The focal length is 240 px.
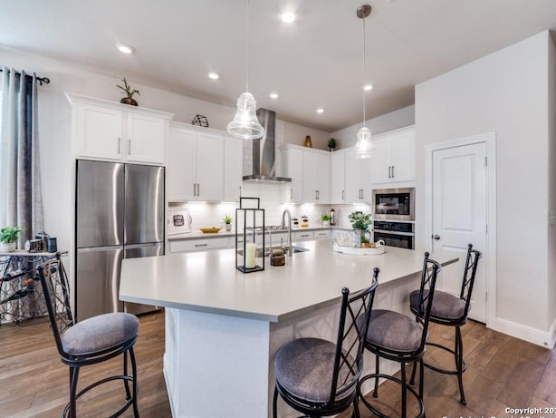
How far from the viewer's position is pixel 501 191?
2.67 metres

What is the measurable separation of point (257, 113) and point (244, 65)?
1.41 m

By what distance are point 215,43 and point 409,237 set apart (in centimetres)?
354

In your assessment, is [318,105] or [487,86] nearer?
[487,86]

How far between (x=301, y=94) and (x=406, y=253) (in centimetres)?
278

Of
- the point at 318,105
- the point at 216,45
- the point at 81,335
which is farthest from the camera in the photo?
the point at 318,105

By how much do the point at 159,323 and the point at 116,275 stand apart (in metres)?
0.77

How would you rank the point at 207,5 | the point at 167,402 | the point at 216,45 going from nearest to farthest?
the point at 167,402, the point at 207,5, the point at 216,45

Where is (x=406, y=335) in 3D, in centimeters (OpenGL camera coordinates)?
(71, -70, -137)

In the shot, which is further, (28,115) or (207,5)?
(28,115)

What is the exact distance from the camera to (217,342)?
4.24ft

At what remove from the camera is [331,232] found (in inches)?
202

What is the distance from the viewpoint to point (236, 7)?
6.87ft

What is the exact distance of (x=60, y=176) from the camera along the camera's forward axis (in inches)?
119

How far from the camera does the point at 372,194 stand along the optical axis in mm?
4299

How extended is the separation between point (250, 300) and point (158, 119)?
2983mm

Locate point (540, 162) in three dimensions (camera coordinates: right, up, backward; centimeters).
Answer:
(257, 46, -241)

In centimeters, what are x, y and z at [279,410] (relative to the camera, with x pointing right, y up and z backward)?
(1, -110, -134)

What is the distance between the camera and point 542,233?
7.91 ft

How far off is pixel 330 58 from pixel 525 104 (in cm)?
207

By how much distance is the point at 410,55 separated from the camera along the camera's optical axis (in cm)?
277

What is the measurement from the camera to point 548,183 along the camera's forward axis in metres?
2.39

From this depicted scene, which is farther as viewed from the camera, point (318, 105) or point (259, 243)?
point (318, 105)
